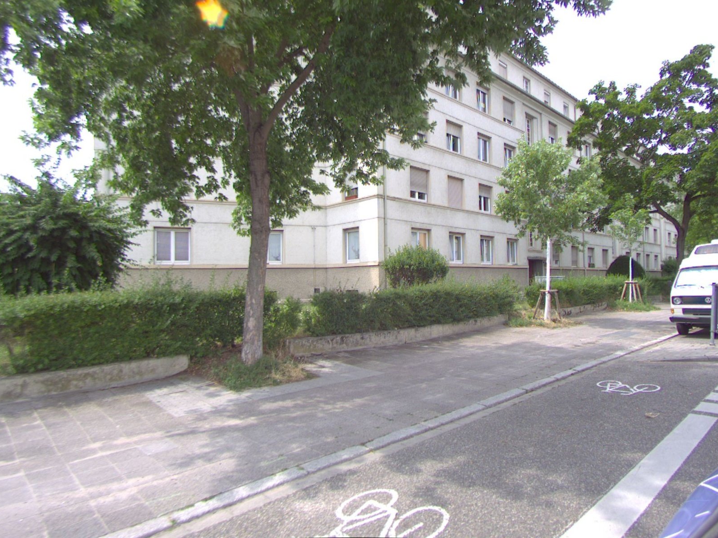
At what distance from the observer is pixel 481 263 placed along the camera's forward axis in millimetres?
26125

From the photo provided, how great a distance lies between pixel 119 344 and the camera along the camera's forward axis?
21.5 ft

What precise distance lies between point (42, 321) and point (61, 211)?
15.1ft

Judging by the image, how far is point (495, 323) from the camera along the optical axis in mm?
13606

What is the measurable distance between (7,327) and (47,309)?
471 mm

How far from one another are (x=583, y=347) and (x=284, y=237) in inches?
621

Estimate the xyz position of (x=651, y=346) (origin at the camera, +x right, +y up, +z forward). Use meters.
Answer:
(6.62, -1.69, 10.10)

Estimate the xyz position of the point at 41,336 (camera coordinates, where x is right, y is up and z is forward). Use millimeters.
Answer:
(-4210, -858, 5916)

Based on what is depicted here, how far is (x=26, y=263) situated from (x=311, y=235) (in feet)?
48.5

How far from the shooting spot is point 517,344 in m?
10.3

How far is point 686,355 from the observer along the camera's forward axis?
324 inches

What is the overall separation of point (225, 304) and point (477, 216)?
2071 centimetres

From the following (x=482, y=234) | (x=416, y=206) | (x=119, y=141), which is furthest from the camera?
(x=482, y=234)

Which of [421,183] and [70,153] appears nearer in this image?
[70,153]

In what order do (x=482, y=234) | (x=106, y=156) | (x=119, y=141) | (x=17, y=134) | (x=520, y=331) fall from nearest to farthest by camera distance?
(x=17, y=134) → (x=119, y=141) → (x=106, y=156) → (x=520, y=331) → (x=482, y=234)

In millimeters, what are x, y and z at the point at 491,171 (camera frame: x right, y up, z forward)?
(8112, 5718, 27260)

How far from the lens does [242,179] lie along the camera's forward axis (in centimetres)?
809

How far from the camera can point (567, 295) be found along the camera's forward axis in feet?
58.1

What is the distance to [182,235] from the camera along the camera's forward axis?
21041 mm

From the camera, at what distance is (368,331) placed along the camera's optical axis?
9955 mm

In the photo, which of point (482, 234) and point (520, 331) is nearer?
point (520, 331)

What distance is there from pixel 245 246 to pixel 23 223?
44.2 ft

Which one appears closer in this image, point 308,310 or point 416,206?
point 308,310
